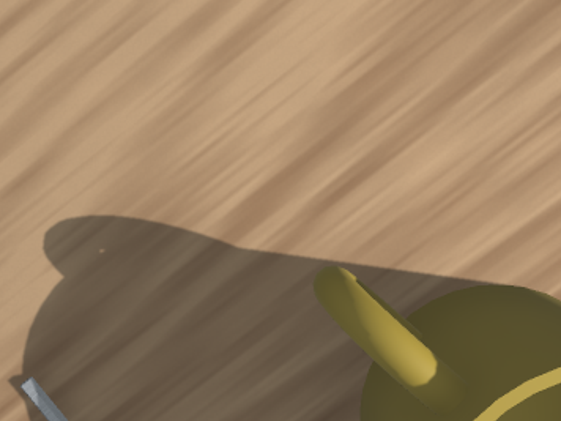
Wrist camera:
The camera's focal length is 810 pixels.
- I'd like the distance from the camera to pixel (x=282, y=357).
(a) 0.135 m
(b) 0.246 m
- b
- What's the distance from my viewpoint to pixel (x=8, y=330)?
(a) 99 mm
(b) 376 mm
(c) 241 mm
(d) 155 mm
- c
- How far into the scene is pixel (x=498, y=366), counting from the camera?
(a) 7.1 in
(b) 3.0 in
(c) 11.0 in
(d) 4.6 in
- a
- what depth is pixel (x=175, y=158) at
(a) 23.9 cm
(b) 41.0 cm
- a
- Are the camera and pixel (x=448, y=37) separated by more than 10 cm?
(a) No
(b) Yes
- b
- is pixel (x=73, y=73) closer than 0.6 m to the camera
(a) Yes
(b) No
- a
